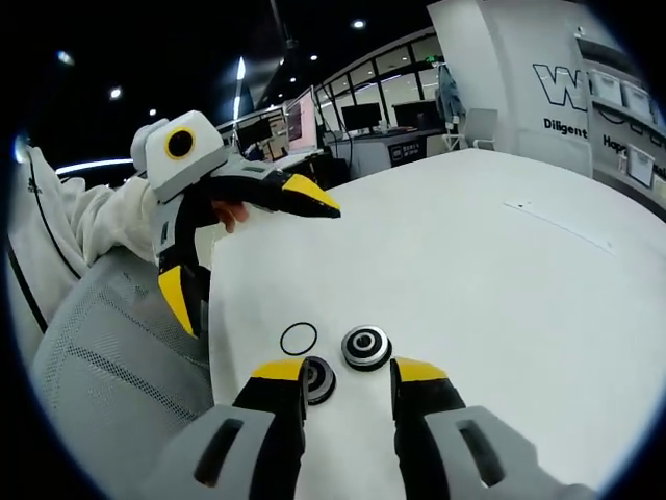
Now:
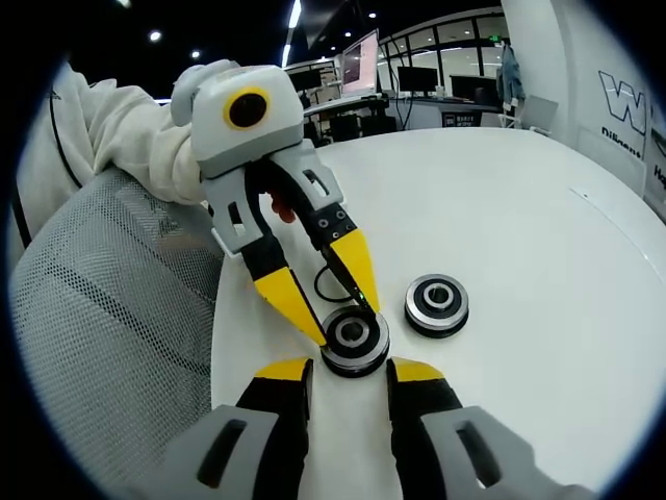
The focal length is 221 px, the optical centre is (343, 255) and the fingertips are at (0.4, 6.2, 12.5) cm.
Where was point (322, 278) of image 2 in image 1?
[286, 337]
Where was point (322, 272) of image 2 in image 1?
[285, 332]
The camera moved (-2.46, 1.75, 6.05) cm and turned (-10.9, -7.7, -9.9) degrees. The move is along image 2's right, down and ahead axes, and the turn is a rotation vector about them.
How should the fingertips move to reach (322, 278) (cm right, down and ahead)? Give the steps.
In image 1: (286, 337)
Lens distortion: too large to triangulate
Depth by eye: about 18.2 cm
Right of the camera = (x - centre x) * depth / focal length = (322 - 343) * 18.2 / 221 = -1.7 cm
Down from the camera = (y - centre y) * depth / focal length = (278 - 255) * 18.2 / 221 = 1.9 cm
From the fingertips = (right, down, depth) - fingertips = (-1.7, 1.9, 18.2) - (0.4, 6.2, 12.5) = (-2.1, -4.3, 5.7) cm
If I closed now, would that point be between the fingertips? no
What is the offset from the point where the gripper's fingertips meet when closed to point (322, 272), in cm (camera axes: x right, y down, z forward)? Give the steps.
In image 1: (285, 332)
Lens distortion: too large to triangulate
Depth by eye: about 18.7 cm
Right of the camera = (x - centre x) * depth / focal length = (322 - 343) * 18.7 / 221 = -1.8 cm
Down from the camera = (y - centre y) * depth / focal length = (272 - 255) * 18.7 / 221 = 1.4 cm
From the fingertips = (right, down, depth) - fingertips = (-1.8, 1.4, 18.7) - (0.4, 6.2, 12.5) = (-2.2, -4.8, 6.2) cm
If I closed now, would that point be between the fingertips? no
